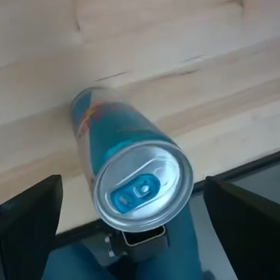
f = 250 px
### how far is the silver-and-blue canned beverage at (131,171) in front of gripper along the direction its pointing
Around 1 cm to go.

